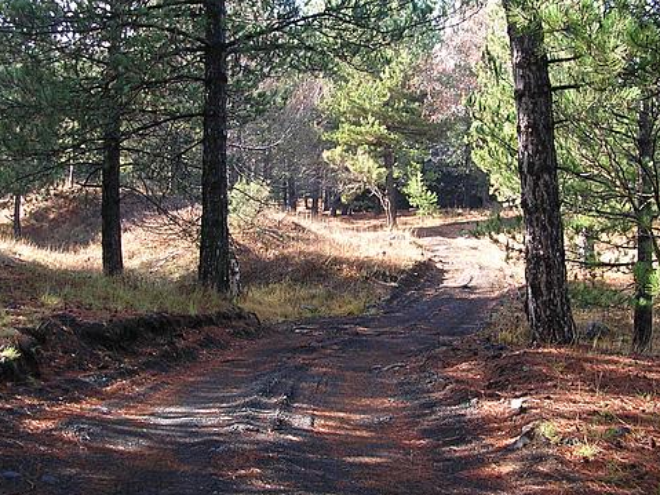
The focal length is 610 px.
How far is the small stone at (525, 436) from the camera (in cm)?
412.1
